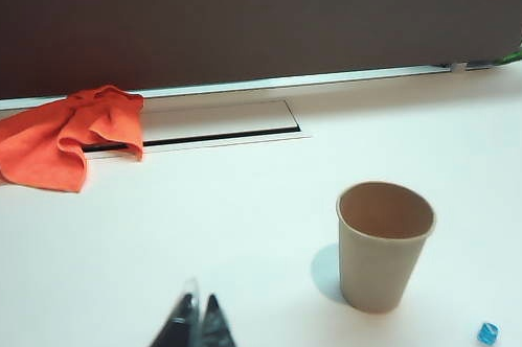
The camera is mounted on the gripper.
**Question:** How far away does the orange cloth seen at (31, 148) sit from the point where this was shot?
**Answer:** around 23.2 inches

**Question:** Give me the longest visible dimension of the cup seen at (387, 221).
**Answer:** around 4.1 inches

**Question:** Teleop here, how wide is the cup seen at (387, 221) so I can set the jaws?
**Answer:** around 2.4 inches

